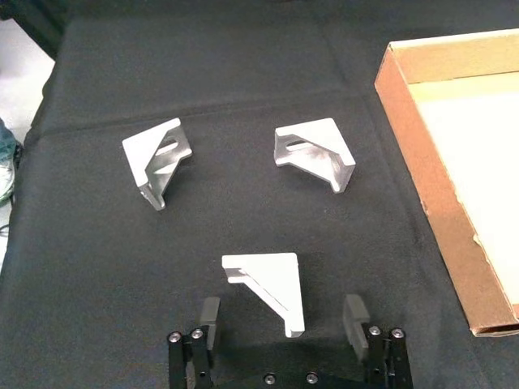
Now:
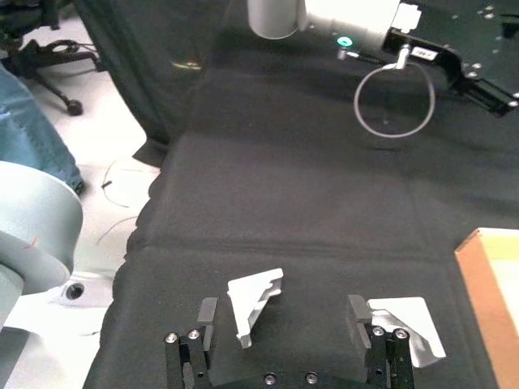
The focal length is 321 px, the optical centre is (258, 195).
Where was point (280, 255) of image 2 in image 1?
[188, 120]
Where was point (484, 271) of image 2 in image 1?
[396, 86]
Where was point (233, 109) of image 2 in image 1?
out of view
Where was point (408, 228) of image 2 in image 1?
[324, 71]
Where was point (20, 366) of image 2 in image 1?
out of view
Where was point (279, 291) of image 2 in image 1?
[189, 151]
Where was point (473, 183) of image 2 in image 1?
[392, 18]
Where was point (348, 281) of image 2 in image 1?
[263, 130]
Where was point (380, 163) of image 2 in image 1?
[292, 14]
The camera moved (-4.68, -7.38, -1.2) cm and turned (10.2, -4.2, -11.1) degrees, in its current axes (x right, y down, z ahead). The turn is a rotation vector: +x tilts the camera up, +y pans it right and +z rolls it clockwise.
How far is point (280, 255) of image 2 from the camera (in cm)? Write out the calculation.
In image 1: (188, 120)
Lens distortion: small
Corrected for the turn = (188, 120) rotated by (-10.2, 4.2, 11.1) degrees = (223, 169)
Disparity in y = 169 - 255 = -86 px
Pixels from centre = 169 - 195 = -26 px
Depth = (focal length * move down - pixels from centre * move ahead) / disparity = (321 * (-7.38) - (-26) * (-1.2)) / (-86) = (-2368.98 - 31.2) / (-86) = -2400.18 / (-86) = 27.9 cm
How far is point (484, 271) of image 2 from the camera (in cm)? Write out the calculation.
In image 1: (396, 86)
Lens distortion: small
Corrected for the turn = (396, 86) rotated by (-10.2, 4.2, 11.1) degrees = (432, 174)
Disparity in y = 174 - 271 = -97 px
Pixels from centre = 174 - 195 = -21 px
Depth = (focal length * move down - pixels from centre * move ahead) / disparity = (321 * (-7.38) - (-21) * (-1.2)) / (-97) = (-2368.98 - 25.2) / (-97) = -2394.18 / (-97) = 24.7 cm
